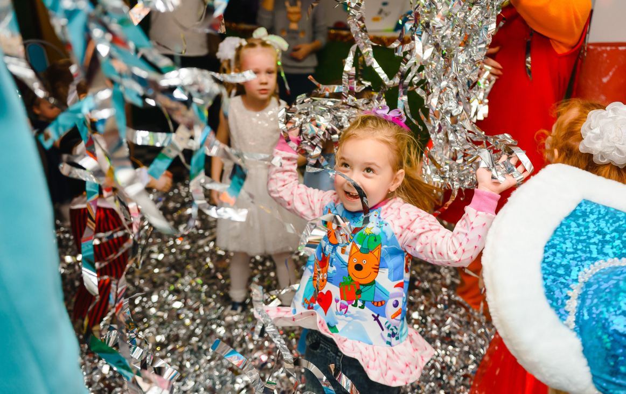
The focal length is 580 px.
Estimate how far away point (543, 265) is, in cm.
96.5
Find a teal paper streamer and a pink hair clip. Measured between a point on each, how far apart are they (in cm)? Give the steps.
Teal paper streamer: pixel (68, 122), depth ≈ 88.7 cm
Pink hair clip: pixel (389, 115), depth ≈ 141.1 cm
Difference in the image plane ≈ 56.7 cm
Depth difference = 141.1 − 88.7 = 52.4 cm
Total distance = √(difference in the image plane² + depth difference²) = √(56.7² + 52.4²) = 77.2 cm
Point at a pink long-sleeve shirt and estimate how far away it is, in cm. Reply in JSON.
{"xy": [390, 273], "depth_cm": 135.8}
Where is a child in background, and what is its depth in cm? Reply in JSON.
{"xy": [254, 138], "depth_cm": 193.8}
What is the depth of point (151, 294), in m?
1.971
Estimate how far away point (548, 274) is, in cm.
96.2
